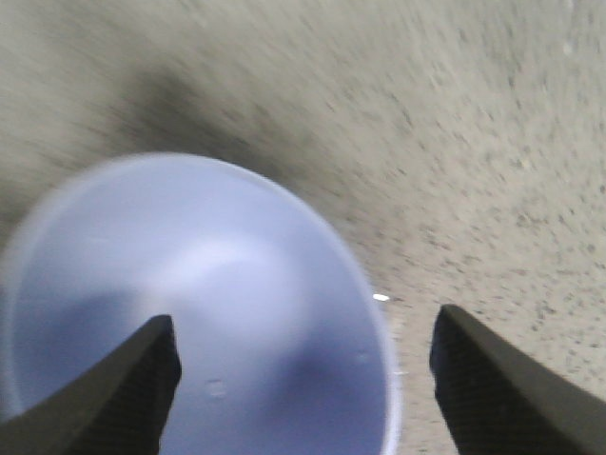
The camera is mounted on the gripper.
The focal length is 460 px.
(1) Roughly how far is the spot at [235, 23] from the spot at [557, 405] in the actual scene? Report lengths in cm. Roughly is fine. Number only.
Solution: 21
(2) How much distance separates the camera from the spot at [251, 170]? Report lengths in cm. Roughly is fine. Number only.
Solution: 23
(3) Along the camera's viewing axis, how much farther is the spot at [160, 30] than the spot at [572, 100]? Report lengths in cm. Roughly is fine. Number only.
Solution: 4
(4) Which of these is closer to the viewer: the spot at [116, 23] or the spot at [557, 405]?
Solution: spot at [557, 405]
